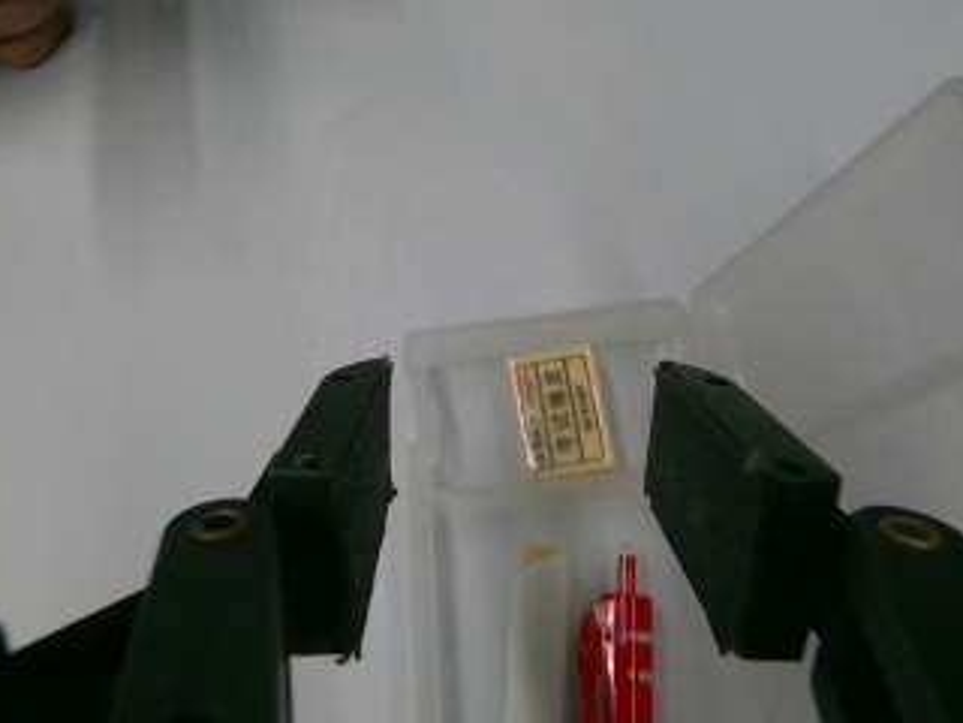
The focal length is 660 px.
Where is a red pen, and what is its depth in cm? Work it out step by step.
Position in the image: (615, 646)
Opposite edges: (582, 635), (651, 635)
Span in pixels = 651 - 582 = 69 px
True span: about 1.5 cm
Depth = focal length * true span / span in pixels = 660 * 1.5 / 69 = 14.3 cm
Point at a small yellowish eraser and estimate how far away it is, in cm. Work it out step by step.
Position in the image: (567, 441)
Opposite edges: (553, 349), (571, 475)
Span in pixels = sqrt((571 - 553)^2 + (475 - 349)^2) = 127 px
True span: about 3.2 cm
Depth = focal length * true span / span in pixels = 660 * 3.2 / 127 = 16.6 cm
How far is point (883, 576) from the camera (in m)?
0.061
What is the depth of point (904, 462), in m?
0.157
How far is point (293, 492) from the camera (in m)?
0.072
